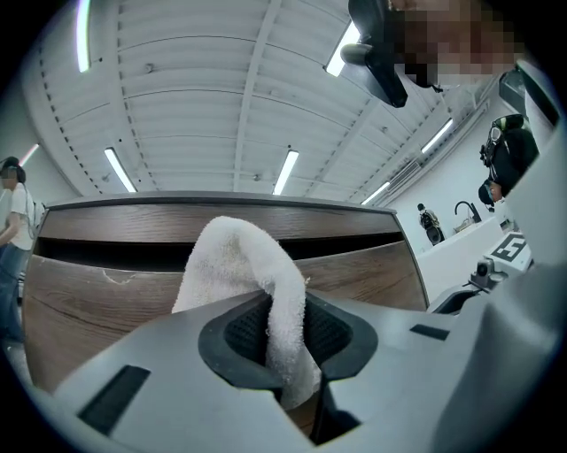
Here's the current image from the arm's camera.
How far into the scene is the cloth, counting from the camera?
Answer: 9 cm
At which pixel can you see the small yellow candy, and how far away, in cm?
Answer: not in frame
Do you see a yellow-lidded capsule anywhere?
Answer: no
